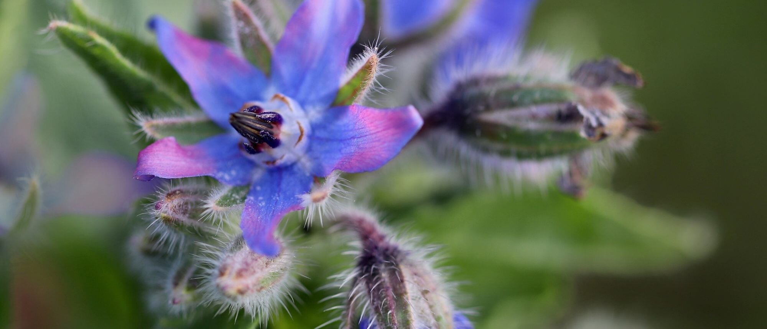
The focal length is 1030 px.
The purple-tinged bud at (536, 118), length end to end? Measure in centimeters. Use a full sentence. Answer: The length of the purple-tinged bud at (536, 118) is about 2.3 centimeters.
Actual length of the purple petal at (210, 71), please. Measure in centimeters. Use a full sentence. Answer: The physical length of the purple petal at (210, 71) comes to roughly 1.2 centimeters.
